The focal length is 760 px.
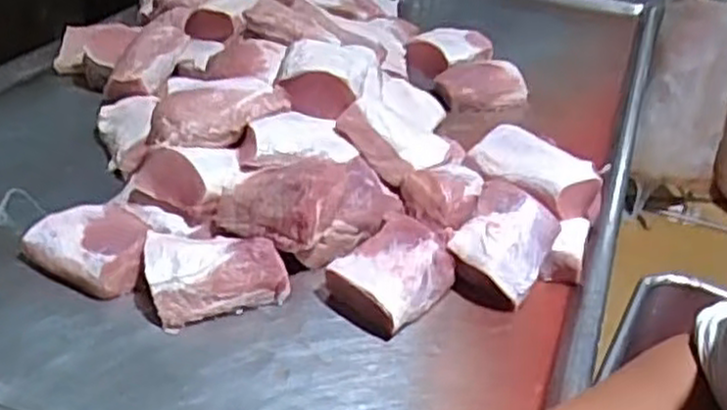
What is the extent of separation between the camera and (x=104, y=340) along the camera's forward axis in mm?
881

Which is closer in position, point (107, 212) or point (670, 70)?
point (107, 212)

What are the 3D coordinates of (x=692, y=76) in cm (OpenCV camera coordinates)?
(103.7, -40.6, 238.6)

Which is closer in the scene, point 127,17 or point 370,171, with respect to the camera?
point 370,171

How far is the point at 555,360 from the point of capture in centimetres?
88.9

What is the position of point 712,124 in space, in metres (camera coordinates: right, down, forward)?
(1.185, -0.274, 2.567)

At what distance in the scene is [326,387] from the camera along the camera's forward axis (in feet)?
2.699

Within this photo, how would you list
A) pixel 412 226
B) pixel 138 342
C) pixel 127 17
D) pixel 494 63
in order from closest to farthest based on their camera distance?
pixel 138 342, pixel 412 226, pixel 494 63, pixel 127 17

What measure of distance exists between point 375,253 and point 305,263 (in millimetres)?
107

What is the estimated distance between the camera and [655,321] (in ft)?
4.009

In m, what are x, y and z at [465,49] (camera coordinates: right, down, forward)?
(0.219, -0.332, 1.619)

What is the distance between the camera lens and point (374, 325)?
90.6 cm

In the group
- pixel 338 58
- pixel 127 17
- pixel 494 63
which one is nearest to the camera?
pixel 338 58

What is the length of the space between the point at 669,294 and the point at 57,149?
101.2cm

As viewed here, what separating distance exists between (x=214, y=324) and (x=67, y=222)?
10.12 inches

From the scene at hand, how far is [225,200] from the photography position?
3.302 feet

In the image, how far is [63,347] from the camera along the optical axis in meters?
0.862

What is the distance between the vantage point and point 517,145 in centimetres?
111.5

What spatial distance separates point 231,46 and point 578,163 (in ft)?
1.990

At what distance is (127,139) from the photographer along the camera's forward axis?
120.9 centimetres

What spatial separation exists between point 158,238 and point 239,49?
1.494 ft

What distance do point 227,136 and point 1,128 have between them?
0.519 metres

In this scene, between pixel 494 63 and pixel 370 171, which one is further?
pixel 494 63
